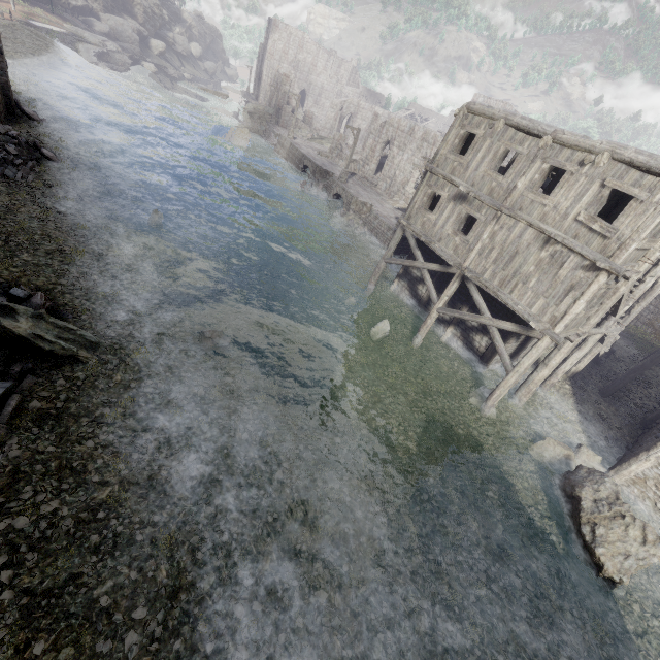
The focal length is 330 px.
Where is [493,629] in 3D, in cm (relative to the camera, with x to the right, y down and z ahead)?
(402, 737, 812)

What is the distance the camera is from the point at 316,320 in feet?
53.9

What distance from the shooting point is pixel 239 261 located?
18688 millimetres

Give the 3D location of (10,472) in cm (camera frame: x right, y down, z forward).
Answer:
(-653, 292, 675)

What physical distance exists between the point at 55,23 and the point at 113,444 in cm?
8120

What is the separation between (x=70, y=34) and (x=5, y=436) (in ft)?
246

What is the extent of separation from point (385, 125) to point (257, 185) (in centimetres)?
1545

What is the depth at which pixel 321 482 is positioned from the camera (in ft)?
31.9

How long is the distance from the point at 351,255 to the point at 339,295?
600 centimetres

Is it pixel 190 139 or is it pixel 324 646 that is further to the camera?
pixel 190 139

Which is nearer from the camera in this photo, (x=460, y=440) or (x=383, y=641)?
(x=383, y=641)

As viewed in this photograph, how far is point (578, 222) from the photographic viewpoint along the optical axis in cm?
1150

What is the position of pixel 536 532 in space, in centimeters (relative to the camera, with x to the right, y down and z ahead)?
(666, 653, 1063)

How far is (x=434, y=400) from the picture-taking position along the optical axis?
47.1 feet

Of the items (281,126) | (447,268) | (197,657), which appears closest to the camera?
(197,657)

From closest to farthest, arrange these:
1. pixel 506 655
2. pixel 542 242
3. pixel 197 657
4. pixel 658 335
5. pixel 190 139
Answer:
pixel 197 657 → pixel 506 655 → pixel 542 242 → pixel 658 335 → pixel 190 139

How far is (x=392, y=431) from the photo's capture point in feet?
40.2

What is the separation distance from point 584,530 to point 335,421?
321 inches

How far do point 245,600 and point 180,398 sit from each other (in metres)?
5.59

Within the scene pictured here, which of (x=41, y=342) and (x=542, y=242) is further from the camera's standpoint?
(x=542, y=242)

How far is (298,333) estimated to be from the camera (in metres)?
15.2

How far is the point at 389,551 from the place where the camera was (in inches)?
347

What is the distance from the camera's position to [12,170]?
1590 centimetres
